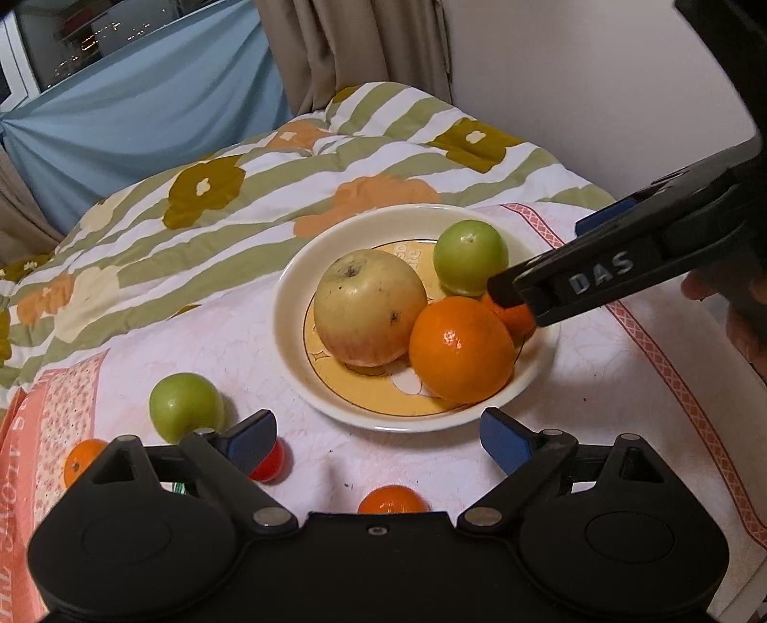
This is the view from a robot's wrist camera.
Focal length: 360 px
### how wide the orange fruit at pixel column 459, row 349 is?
It measures about 6 cm.

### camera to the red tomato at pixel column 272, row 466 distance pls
That's 19 cm.

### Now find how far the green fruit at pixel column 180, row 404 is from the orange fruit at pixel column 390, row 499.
Close to 14 cm.

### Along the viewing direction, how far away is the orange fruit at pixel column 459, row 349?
About 18 cm.

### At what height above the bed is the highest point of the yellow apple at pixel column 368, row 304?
Its top is 7 cm up.

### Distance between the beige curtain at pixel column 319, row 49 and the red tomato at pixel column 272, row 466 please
Best guess: 117 cm.

